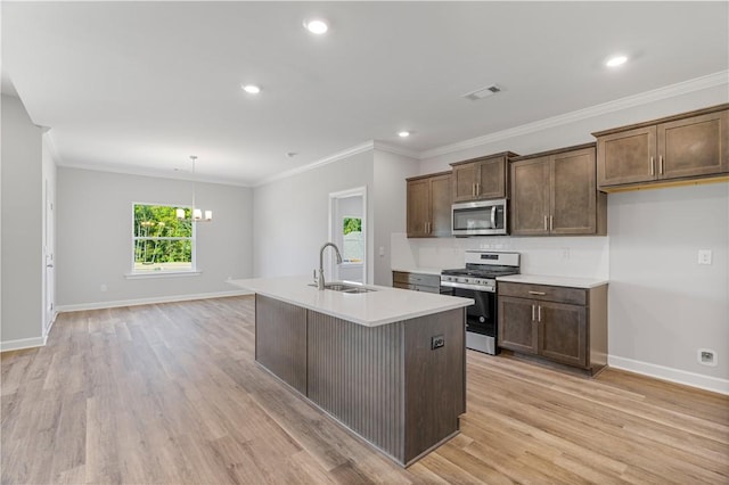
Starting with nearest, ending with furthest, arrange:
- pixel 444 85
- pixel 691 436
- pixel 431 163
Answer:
pixel 691 436, pixel 444 85, pixel 431 163

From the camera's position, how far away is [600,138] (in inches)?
128

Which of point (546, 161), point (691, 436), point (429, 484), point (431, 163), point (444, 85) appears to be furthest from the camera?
point (431, 163)

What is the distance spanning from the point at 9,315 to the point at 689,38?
22.6 feet

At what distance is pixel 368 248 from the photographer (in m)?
4.90

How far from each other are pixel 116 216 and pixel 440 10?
7019 millimetres

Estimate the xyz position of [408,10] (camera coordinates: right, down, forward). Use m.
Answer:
(0.26, -1.39, 2.07)

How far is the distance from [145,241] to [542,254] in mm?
7208

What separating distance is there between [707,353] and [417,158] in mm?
3950

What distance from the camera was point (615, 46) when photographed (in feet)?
8.02

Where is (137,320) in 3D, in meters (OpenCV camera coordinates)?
(-3.63, 1.25, 5.52)

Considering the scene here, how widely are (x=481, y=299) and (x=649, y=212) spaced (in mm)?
1772

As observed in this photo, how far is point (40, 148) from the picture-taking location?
4156mm

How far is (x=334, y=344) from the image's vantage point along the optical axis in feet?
8.14

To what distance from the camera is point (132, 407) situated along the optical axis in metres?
2.66

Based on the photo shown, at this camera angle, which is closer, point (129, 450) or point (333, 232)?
point (129, 450)

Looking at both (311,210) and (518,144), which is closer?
(518,144)

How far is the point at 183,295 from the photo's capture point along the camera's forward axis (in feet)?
24.4

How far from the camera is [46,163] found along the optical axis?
4.59m

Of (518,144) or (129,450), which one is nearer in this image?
(129,450)

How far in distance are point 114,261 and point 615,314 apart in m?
7.97

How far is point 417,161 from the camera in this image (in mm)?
5438

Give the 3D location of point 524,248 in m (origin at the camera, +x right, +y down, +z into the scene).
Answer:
(1.94, 0.08, 4.19)
